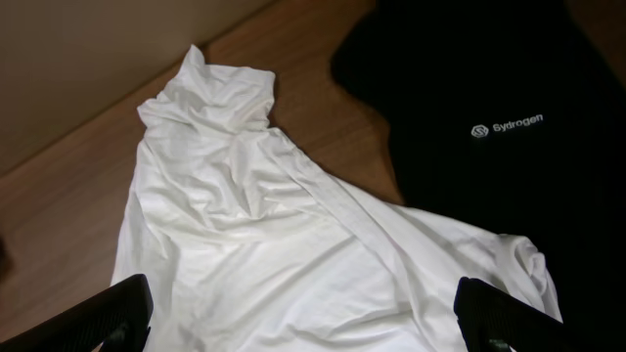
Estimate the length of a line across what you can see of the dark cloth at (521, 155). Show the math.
Physical size ≈ 25.4 cm
Opposite edges: (439, 213), (620, 86)
Size in pixels = √((620 - 439)² + (213 - 86)²) = 221 px
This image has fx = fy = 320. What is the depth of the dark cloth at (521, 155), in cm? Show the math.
Depth = focal length × physical size / size in pixels = 320 × 25.4 / 221 = 36.8 cm
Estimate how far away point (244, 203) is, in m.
0.453
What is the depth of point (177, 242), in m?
0.472
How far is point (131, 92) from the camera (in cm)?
52.6
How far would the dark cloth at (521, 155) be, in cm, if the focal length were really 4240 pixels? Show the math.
Depth = focal length × physical size / size in pixels = 4240 × 25.4 / 221 = 487.3 cm
